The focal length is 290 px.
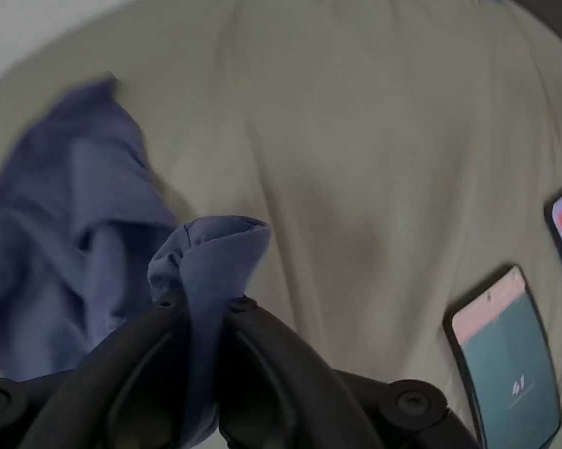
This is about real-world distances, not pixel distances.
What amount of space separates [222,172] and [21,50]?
0.990 m

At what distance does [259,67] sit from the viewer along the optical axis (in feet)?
0.943

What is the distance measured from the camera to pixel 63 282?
0.175 m

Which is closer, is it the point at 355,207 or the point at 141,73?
the point at 355,207

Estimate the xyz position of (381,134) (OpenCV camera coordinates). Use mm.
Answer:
(90, -73, 235)

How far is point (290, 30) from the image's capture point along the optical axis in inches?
12.28

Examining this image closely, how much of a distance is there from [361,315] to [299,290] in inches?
1.78

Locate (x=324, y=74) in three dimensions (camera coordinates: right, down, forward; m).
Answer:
(0.053, -0.152, 0.271)

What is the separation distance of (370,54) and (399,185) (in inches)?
6.41

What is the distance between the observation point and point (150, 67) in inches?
12.74

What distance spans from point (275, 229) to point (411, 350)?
0.130 metres

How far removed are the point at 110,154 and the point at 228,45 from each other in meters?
0.216

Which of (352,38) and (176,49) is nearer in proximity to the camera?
(352,38)

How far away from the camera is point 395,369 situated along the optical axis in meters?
0.168

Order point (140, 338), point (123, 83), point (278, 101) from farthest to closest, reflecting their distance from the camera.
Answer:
point (123, 83), point (278, 101), point (140, 338)

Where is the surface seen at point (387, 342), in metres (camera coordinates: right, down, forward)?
(0.073, 0.078, 0.176)

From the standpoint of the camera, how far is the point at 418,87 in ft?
0.819

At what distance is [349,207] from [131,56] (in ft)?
1.308

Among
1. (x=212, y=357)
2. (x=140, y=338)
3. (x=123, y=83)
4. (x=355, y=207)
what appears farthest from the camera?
(x=123, y=83)

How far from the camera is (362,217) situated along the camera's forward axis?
0.210 m

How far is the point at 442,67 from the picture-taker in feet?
0.836

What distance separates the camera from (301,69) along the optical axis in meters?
0.277

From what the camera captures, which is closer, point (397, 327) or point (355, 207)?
point (397, 327)
